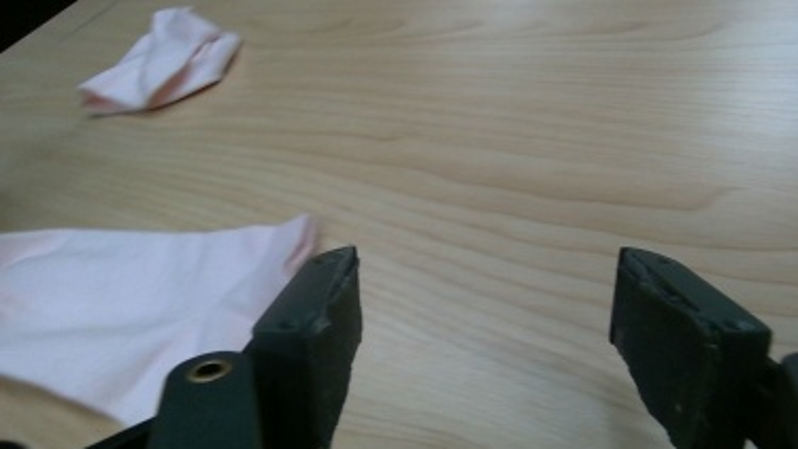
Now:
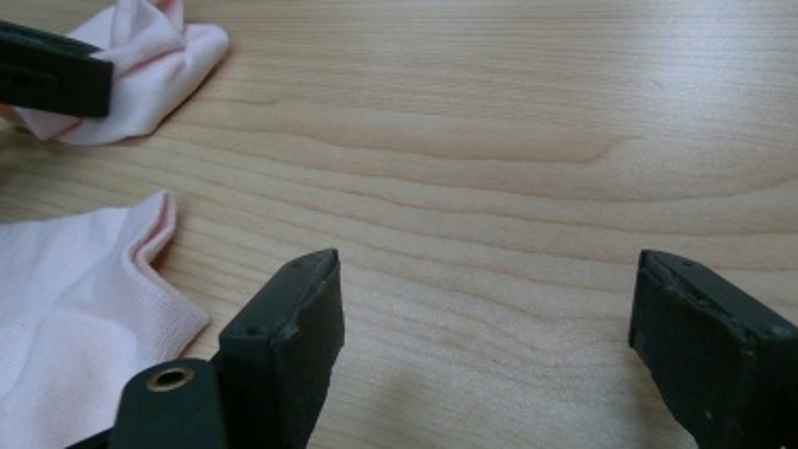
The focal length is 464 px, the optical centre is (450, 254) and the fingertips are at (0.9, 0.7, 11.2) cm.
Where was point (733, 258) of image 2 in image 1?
out of view
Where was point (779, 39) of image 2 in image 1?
out of view
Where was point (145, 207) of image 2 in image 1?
[289, 227]
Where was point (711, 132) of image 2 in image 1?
out of view
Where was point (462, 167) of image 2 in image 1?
[569, 207]
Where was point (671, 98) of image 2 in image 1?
[778, 152]
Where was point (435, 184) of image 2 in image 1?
[544, 221]
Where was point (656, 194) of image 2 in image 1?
[761, 244]
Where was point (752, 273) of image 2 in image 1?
out of view
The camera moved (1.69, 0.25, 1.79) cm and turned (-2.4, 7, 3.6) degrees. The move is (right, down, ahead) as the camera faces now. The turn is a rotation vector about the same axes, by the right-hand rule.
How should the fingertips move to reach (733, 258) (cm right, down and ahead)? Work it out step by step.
In image 1: out of view, so can't triangulate
Depth ≈ 11.6 cm
Right of the camera = (x − centre x) × depth / focal length = (733 − 450) × 11.6 / 464 = 7.1 cm
Down from the camera = (y − centre y) × depth / focal length = (258 − 254) × 11.6 / 464 = 0.1 cm
Offset = (right, down, depth) − fingertips = (7.1, 0.1, 11.6) − (0.9, 0.7, 11.2) = (6.2, -0.6, 0.4) cm
Between the fingers? no
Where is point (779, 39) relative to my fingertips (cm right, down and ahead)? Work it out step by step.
In image 1: out of view, so can't triangulate
Depth ≈ 15.4 cm
Right of the camera ≈ 11.1 cm
Down from the camera ≈ -7.2 cm
Offset = (right, down, depth) − fingertips = (11.1, -7.2, 15.4) − (0.9, 0.7, 11.2) = (10.2, -7.9, 4.2) cm
Between the fingers? no
